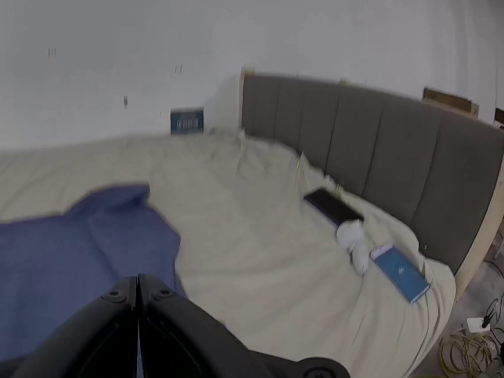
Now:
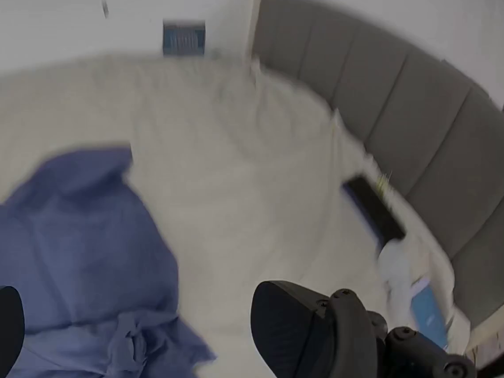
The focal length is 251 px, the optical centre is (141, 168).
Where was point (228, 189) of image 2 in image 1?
[215, 205]
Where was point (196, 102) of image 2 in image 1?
[194, 162]
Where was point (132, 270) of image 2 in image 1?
[152, 243]
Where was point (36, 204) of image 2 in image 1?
[88, 213]
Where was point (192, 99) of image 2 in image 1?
[191, 160]
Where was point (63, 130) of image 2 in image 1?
[100, 180]
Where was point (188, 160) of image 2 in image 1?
[187, 193]
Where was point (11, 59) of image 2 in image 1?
[51, 137]
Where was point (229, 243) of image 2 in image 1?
[215, 232]
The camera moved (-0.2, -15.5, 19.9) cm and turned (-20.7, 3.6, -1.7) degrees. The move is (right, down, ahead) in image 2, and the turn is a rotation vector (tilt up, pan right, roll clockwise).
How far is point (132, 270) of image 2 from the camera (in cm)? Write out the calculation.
Match in image 1: (152, 243)
Lens distortion: too large to triangulate
Depth by eye ≈ 28.9 cm
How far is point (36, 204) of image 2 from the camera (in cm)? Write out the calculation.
Match in image 1: (88, 213)
Lens distortion: too large to triangulate
Depth by eye ≈ 34.2 cm
